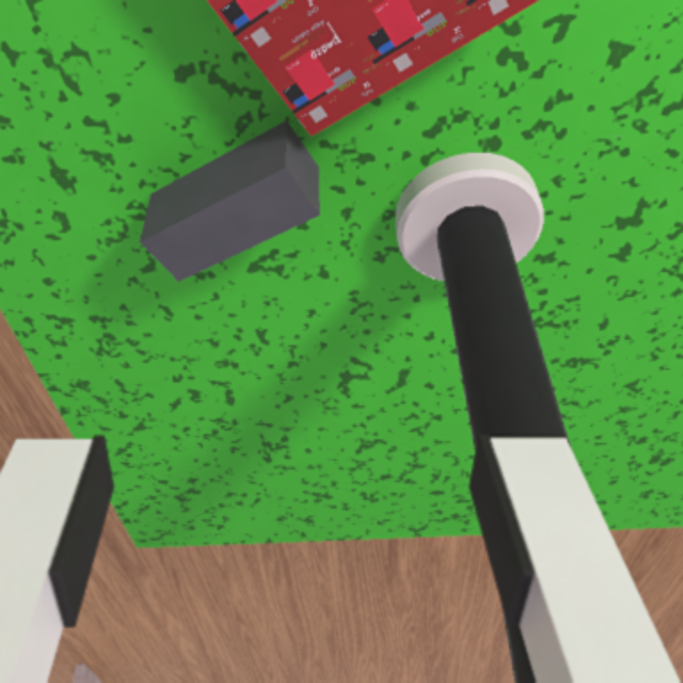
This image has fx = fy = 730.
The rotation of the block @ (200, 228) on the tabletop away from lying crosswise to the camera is 29°.
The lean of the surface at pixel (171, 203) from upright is 0°.
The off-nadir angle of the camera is 48°.
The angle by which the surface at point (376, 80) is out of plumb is 90°.
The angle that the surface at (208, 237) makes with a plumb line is 90°.
